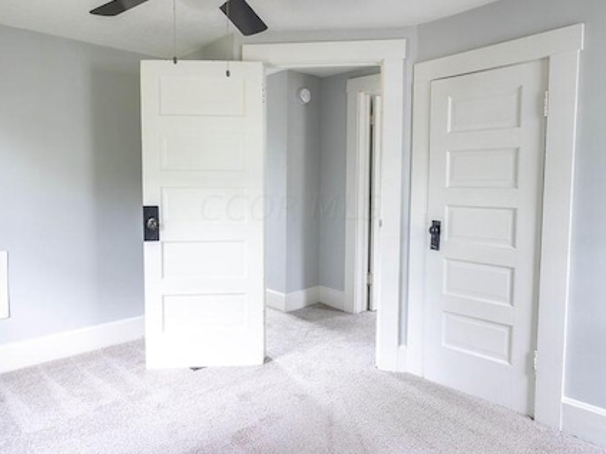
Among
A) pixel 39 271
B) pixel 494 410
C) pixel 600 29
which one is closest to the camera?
pixel 600 29

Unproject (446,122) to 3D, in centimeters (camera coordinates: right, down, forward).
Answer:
(84, -62, 245)

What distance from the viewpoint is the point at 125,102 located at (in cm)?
307

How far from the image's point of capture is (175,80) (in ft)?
8.25

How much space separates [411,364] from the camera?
2.76 metres

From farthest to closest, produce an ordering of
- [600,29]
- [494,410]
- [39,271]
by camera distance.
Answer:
1. [39,271]
2. [494,410]
3. [600,29]

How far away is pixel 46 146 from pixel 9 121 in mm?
257

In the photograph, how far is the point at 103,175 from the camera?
3012 mm

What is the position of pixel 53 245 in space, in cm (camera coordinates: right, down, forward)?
(-173, 12, 283)

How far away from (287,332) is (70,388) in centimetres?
156

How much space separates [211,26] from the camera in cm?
259

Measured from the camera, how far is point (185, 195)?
2.60 meters

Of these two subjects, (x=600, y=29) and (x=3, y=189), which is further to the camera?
(x=3, y=189)

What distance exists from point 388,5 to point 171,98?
1.39 meters

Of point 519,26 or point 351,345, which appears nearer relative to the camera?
point 519,26

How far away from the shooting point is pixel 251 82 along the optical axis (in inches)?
102

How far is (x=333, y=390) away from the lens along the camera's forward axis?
2.52 meters

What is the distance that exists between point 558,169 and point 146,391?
2.52 metres

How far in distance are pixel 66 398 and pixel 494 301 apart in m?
2.46

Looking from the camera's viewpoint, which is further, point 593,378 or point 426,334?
point 426,334

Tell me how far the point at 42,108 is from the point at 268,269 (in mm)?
2337

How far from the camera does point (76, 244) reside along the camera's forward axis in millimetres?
2934

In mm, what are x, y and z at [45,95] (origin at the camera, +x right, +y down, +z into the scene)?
(-1736, -888, 2691)
